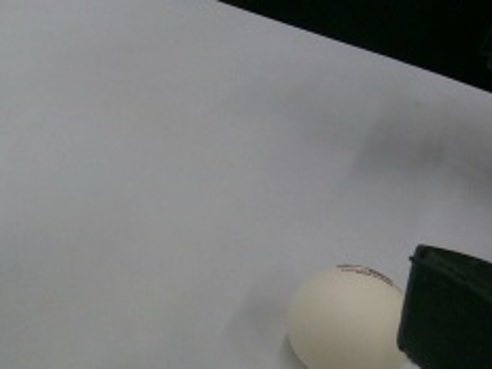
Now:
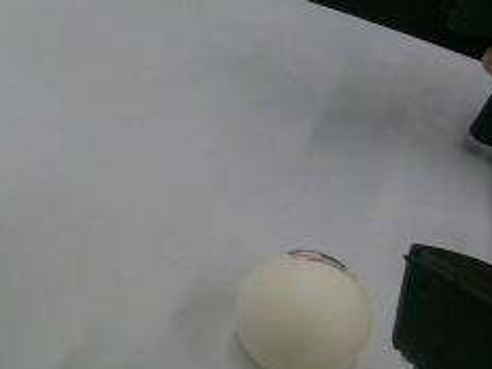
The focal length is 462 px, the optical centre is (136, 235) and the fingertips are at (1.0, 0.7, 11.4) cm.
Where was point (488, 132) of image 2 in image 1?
out of view
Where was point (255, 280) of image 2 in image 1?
[305, 292]
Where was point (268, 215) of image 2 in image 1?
[312, 236]
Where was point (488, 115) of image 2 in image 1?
out of view
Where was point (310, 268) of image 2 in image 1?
[358, 280]
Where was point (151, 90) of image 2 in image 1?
[201, 120]
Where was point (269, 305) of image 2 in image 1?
[321, 312]
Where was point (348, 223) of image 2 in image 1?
[390, 247]
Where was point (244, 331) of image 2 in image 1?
[295, 340]
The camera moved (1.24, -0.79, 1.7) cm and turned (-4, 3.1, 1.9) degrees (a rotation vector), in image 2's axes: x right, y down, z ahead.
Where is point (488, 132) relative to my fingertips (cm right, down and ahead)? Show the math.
Match in image 1: out of view, so can't triangulate
Depth: about 25.0 cm
Right of the camera: about 19.3 cm
Down from the camera: about -5.7 cm
Offset = (right, down, depth) - fingertips = (19.3, -5.7, 25.0) - (1.0, 0.7, 11.4) = (18.3, -6.4, 13.6) cm
Between the fingers? no
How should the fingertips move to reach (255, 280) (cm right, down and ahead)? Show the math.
Match in image 1: (305, 292)
Lens distortion: small
Corrected for the turn = (305, 292) rotated by (4, -3.1, -1.9) degrees = (278, 254)
Disparity in y = 254 - 280 = -26 px
Pixels from centre = 254 - 235 = 19 px
Depth = (focal length * move down - pixels from centre * move ahead) / disparity = (462 * (-0.79) - 19 * 1.7) / (-26) = (-364.98 - 32.3) / (-26) = -397.28 / (-26) = 15.3 cm
Right of the camera = (x - centre x) * depth / focal length = (255 - 136) * 15.3 / 462 = 3.9 cm
Down from the camera = (y - centre y) * depth / focal length = (280 - 235) * 15.3 / 462 = 1.5 cm
Offset = (right, down, depth) - fingertips = (3.9, 1.5, 15.3) - (1.0, 0.7, 11.4) = (2.9, 0.8, 3.9) cm
Between the fingers? no
